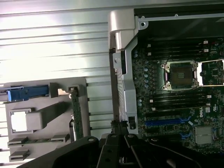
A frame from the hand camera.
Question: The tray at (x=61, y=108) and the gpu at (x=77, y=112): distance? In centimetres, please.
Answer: About 6cm apart.

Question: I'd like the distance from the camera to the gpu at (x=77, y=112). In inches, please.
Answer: It's 12in away.

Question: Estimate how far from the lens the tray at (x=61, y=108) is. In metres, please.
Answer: About 0.34m.

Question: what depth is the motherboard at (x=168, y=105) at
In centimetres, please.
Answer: About 35cm.

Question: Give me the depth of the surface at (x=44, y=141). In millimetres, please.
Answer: It's 346mm away.

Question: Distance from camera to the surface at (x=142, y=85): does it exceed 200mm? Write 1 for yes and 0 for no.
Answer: 1

